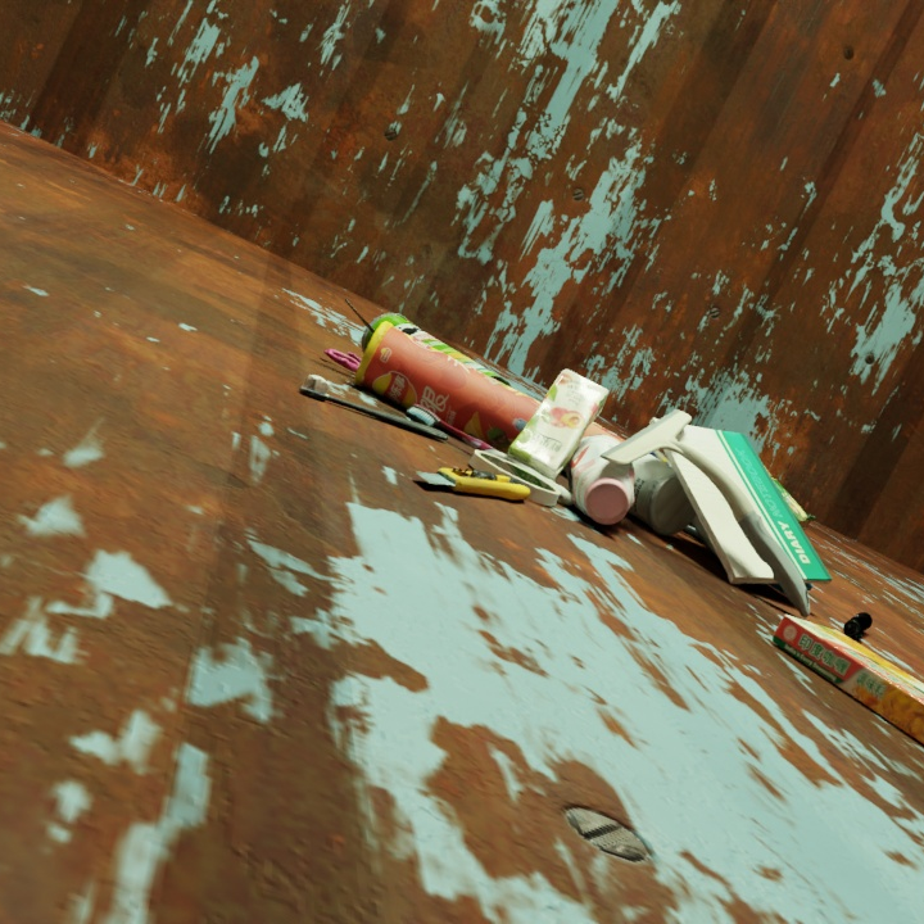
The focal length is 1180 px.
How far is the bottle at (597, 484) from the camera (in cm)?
113.5
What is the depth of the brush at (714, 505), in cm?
133.2
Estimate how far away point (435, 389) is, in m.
1.169
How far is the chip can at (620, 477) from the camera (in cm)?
131.6
